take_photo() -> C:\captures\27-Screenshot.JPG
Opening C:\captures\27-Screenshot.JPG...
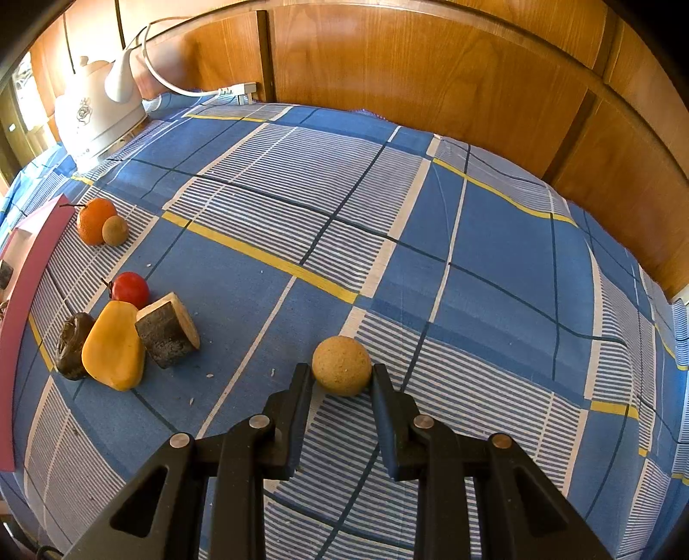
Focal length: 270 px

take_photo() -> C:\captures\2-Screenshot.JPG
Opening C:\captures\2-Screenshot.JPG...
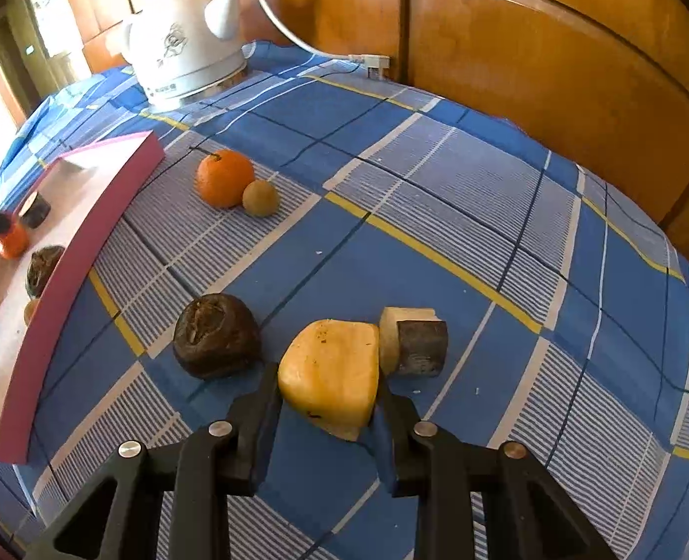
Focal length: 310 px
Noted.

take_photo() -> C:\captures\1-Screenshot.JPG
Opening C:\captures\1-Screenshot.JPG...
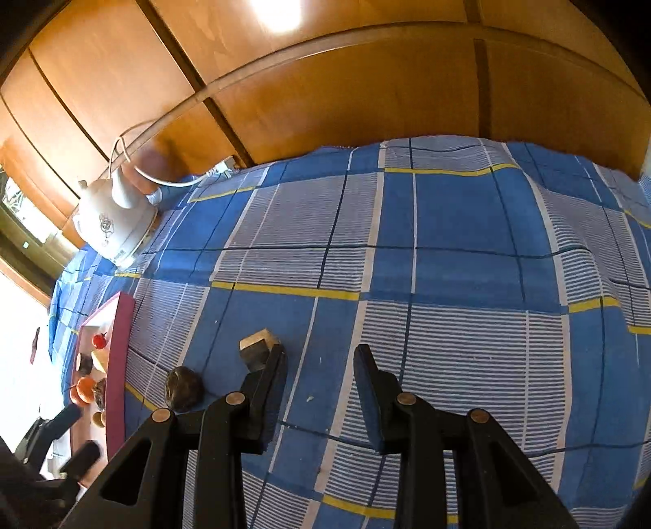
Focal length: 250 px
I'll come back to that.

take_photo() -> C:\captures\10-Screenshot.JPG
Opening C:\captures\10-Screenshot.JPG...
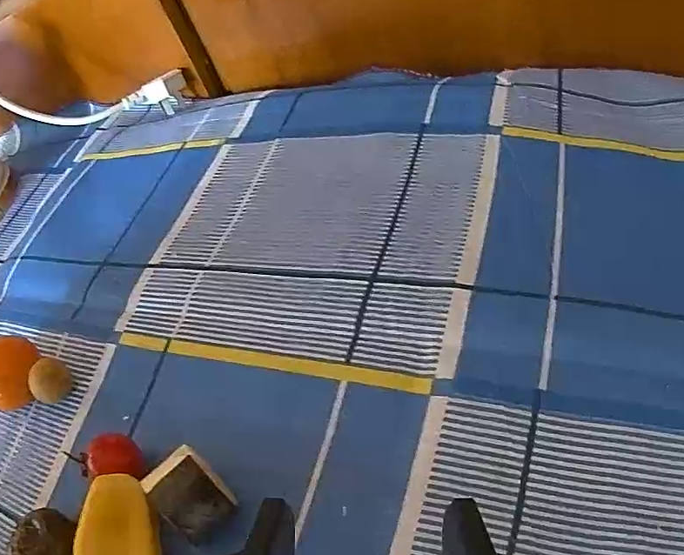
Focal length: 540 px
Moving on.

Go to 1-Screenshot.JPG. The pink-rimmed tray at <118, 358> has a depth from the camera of 0.239 m.
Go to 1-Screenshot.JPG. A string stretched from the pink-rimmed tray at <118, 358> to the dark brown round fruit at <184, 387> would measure 0.156 m.
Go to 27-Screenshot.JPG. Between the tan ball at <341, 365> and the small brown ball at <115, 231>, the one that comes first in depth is the tan ball.
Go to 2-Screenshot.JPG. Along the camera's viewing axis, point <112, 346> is 0.143 m out.
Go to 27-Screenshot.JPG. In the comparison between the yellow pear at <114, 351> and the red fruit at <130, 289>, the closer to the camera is the yellow pear.
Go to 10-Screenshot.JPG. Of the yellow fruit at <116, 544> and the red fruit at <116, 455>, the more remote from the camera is the red fruit.
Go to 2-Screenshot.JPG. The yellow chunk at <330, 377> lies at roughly 0.099 m from the camera.
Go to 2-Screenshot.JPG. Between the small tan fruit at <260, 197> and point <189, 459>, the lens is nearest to point <189, 459>.
